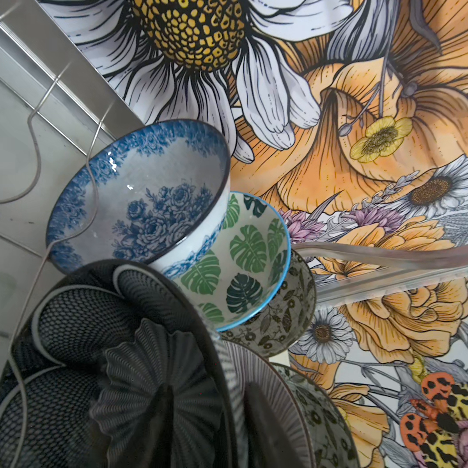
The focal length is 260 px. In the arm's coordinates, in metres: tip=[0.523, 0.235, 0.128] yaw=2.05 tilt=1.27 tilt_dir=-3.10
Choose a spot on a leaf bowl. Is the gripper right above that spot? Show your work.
Leaf bowl: at (231, 283)
Going straight down, the gripper lands at: (108, 406)
Offset right in the picture ≈ 0.101 m
Offset up in the picture ≈ 0.094 m
Picture right, in the arm's axes = (cos(yaw), sin(yaw)) = (cos(2.05), sin(2.05)) = (-0.461, 0.887)
Picture up, in the arm's axes = (-sin(yaw), cos(yaw)) = (-0.887, -0.461)
Move = offset right * picture right + offset up * picture up = 0.101 * (-0.461, 0.887) + 0.094 * (-0.887, -0.461) = (-0.130, 0.046) m
Target = tip + move = (0.523, 0.235) + (-0.130, 0.046) = (0.393, 0.281) m
Distance to move = sqrt((-0.130)^2 + 0.046^2) = 0.138 m
Lined up (within 0.02 m)? 0.138 >= 0.02, so no
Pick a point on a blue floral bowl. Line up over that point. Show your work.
Blue floral bowl: at (161, 172)
Going straight down, the gripper lands at: (108, 406)
Offset right in the picture ≈ 0.007 m
Offset up in the picture ≈ 0.146 m
Picture right, in the arm's axes = (cos(yaw), sin(yaw)) = (cos(2.05), sin(2.05)) = (-0.461, 0.887)
Picture up, in the arm's axes = (-sin(yaw), cos(yaw)) = (-0.887, -0.461)
Move = offset right * picture right + offset up * picture up = 0.007 * (-0.461, 0.887) + 0.146 * (-0.887, -0.461) = (-0.133, -0.061) m
Target = tip + move = (0.523, 0.235) + (-0.133, -0.061) = (0.390, 0.174) m
Distance to move = sqrt((-0.133)^2 + (-0.061)^2) = 0.146 m
Lined up already (within 0.02 m)? 0.146 >= 0.02, so no
